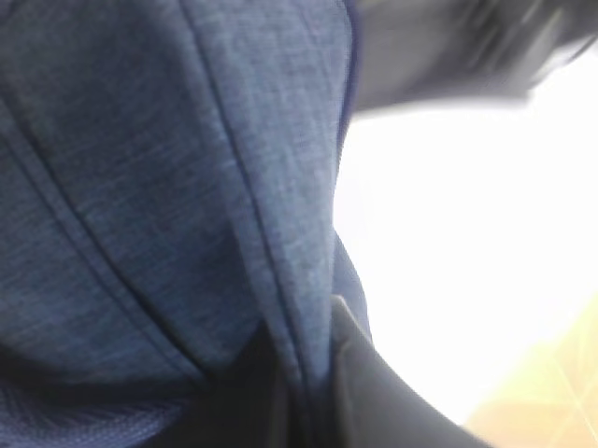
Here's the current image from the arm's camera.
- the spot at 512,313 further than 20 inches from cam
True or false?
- false
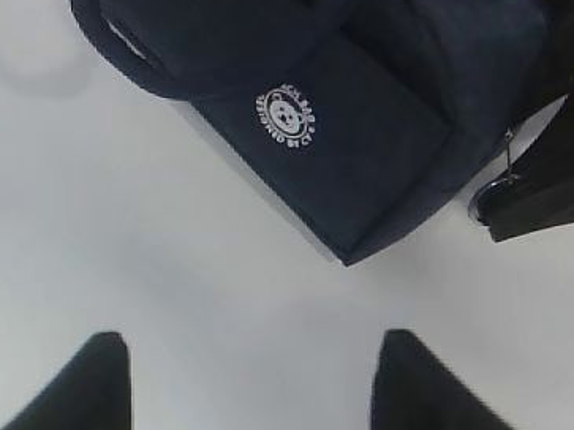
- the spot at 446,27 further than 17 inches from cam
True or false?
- false
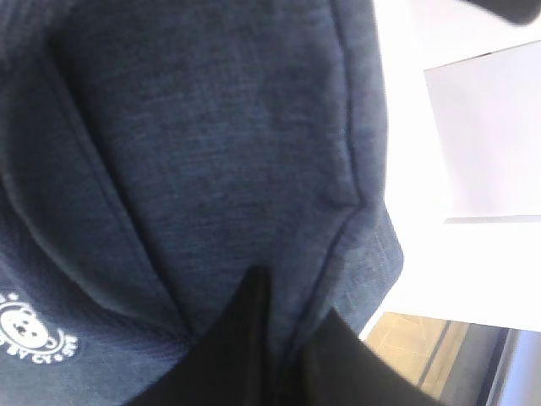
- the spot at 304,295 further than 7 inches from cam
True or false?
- false
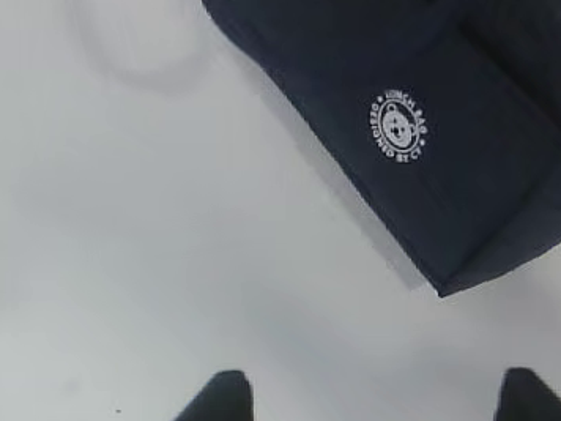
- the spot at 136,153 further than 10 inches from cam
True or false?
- true
